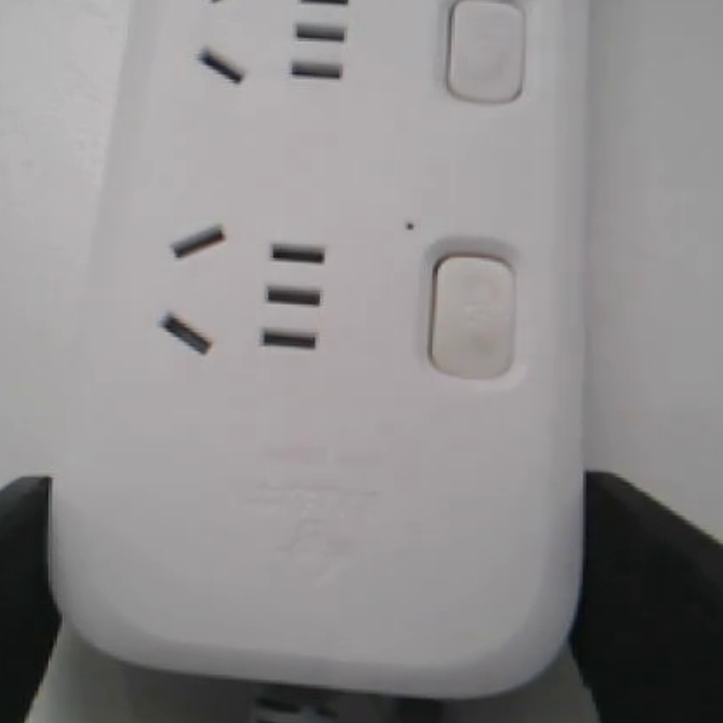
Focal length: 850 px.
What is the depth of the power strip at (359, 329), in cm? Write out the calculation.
Actual span ≈ 6.9 cm
Edge pixels: (84, 327), (582, 332)
Apparent span = √((582 - 84)² + (332 - 327)²) = 498 px
Distance = focal length × actual span / apparent span = 850 × 6.9 / 498 = 11.8 cm
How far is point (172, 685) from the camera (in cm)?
13.2
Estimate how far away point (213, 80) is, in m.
0.128
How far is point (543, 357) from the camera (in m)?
0.116
